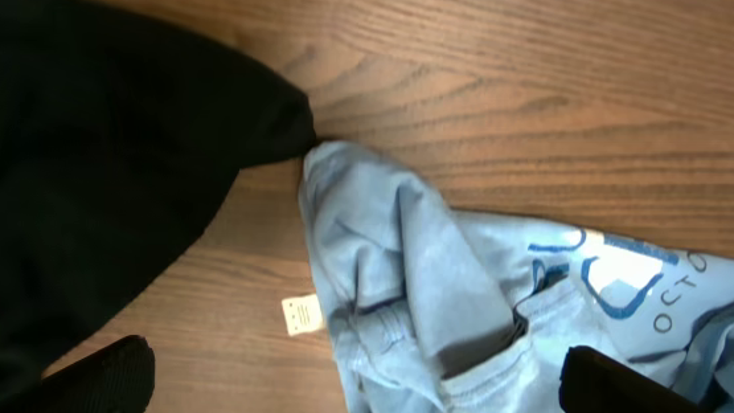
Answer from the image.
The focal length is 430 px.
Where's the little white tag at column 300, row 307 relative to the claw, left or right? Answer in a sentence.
The little white tag at column 300, row 307 is positioned to the gripper's left.
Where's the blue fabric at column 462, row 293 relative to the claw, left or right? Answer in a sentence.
The blue fabric at column 462, row 293 is positioned to the gripper's right.
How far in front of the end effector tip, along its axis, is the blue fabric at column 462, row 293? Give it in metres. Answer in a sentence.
The remaining forward travel before the fingers are even with the blue fabric at column 462, row 293 is 0.114 metres.
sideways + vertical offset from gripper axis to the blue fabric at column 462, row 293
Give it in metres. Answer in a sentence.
The sideways and vertical offset from the gripper's axis to the blue fabric at column 462, row 293 is 0.055 metres to the right and 0.068 metres down.
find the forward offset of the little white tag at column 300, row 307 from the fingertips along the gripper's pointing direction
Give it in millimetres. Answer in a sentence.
The axial distance from the jaws to the little white tag at column 300, row 307 is 146 millimetres.
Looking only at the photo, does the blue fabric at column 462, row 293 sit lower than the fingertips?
No.
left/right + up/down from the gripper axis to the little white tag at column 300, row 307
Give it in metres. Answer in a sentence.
To center the little white tag at column 300, row 307 on the tool axis, the gripper moves 0.037 metres to the left and 0.104 metres down.
